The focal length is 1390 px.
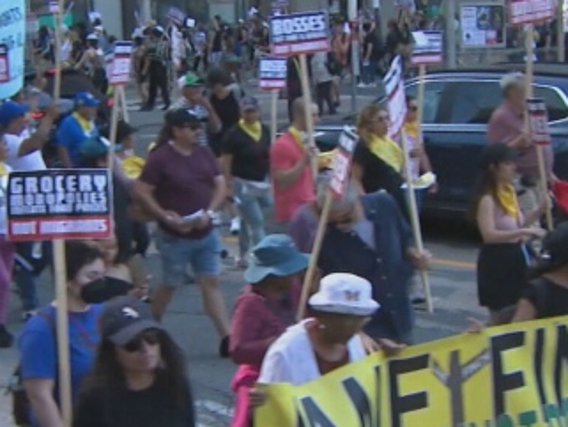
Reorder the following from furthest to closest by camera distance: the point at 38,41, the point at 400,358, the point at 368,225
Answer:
the point at 38,41
the point at 368,225
the point at 400,358

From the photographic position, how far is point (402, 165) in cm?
1061

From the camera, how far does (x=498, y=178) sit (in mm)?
7738

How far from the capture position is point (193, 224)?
9.15 metres

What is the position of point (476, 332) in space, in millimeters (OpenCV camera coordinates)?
(775, 477, 5536)

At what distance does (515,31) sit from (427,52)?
42.6 feet

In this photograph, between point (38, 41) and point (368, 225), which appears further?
point (38, 41)

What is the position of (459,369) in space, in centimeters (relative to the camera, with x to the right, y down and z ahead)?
(70, 62, 547)

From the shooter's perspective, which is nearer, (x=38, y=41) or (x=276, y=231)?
(x=276, y=231)

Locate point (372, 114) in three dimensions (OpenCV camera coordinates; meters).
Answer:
(0.64, -0.72, 10.02)

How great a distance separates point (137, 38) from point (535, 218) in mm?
26211

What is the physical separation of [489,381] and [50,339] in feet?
5.68

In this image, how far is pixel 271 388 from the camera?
4847 millimetres

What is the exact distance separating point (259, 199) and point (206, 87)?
3327 mm

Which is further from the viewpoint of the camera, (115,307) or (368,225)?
(368,225)

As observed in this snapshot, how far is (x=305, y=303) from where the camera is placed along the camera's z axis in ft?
21.1

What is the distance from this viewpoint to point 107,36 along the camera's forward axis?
131 ft

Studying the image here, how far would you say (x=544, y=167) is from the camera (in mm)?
10074

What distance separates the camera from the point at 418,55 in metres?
13.6

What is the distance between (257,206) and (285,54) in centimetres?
132

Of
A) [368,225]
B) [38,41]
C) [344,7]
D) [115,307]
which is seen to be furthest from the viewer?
[344,7]

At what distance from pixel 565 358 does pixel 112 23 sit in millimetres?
41936

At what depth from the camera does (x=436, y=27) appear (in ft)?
97.3
